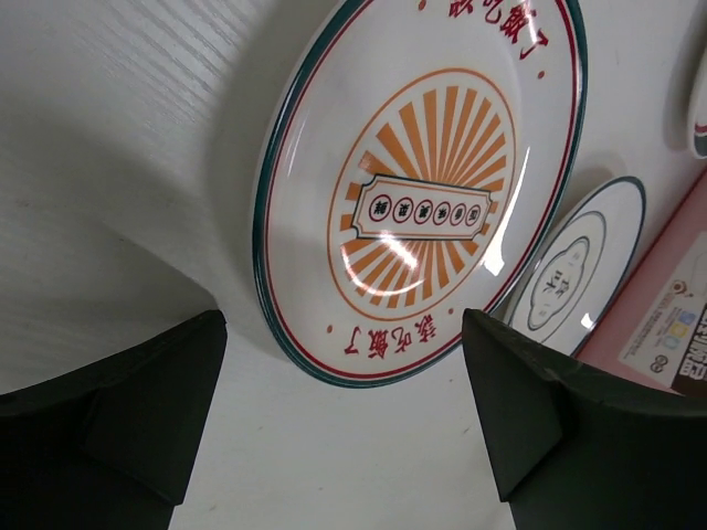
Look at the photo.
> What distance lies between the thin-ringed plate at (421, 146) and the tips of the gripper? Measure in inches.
That's about 2.9 in.
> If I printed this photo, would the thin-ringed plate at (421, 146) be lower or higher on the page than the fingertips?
In the photo, the thin-ringed plate at (421, 146) appears higher than the fingertips.
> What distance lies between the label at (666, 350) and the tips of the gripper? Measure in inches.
That's about 15.2 in.
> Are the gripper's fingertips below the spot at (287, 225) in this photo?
Yes.
